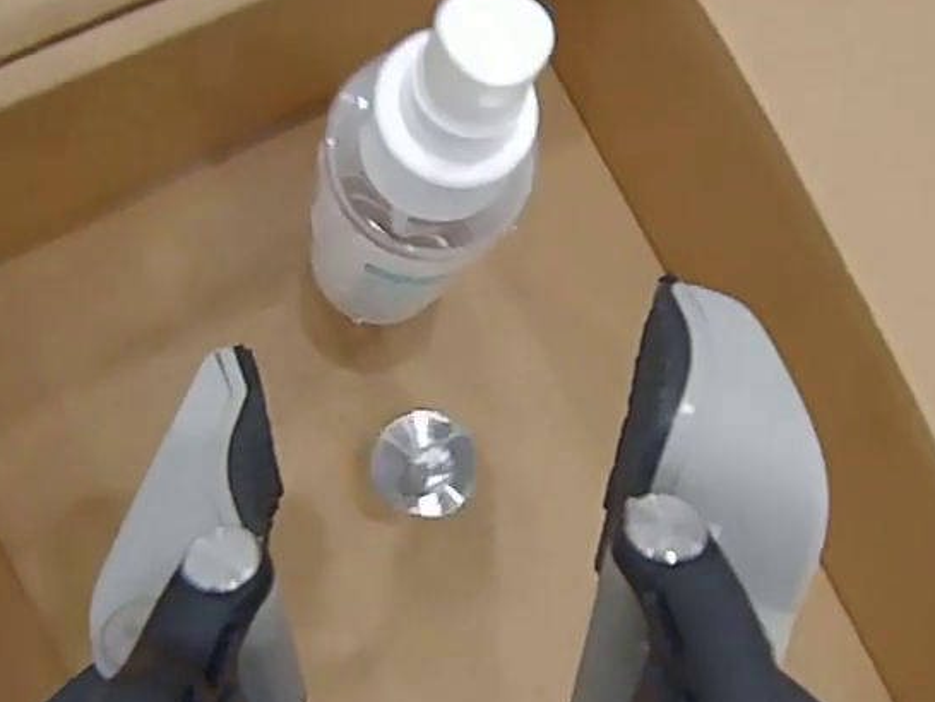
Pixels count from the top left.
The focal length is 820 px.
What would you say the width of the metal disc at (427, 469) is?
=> 29 millimeters
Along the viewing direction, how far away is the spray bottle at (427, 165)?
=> 126 millimeters
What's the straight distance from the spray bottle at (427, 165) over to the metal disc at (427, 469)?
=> 125 millimeters
